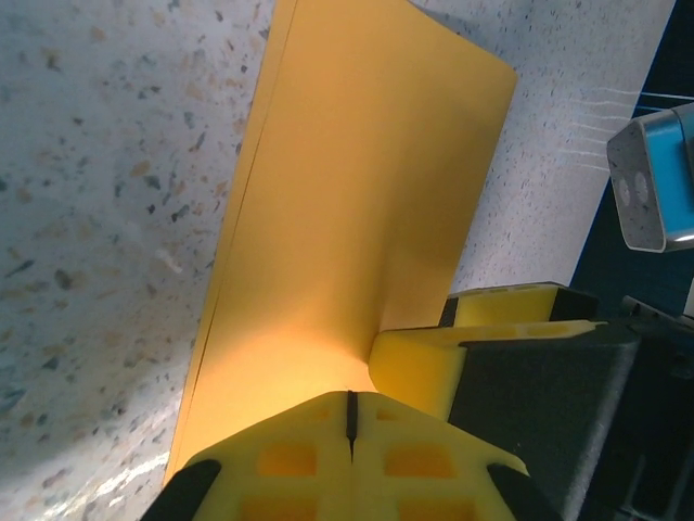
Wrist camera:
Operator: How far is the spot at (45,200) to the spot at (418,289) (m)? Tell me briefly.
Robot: approx 0.118 m
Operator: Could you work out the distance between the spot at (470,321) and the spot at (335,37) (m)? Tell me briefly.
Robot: Roughly 0.127 m.
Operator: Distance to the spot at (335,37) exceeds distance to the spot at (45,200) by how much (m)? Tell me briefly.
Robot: The spot at (335,37) is 0.034 m farther back.
